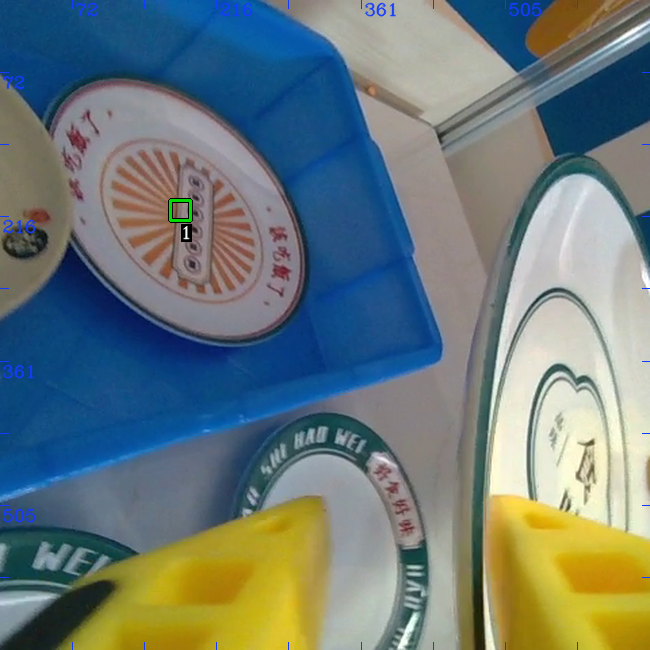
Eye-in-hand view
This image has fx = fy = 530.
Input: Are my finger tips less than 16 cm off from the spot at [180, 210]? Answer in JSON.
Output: {"estimate": false}
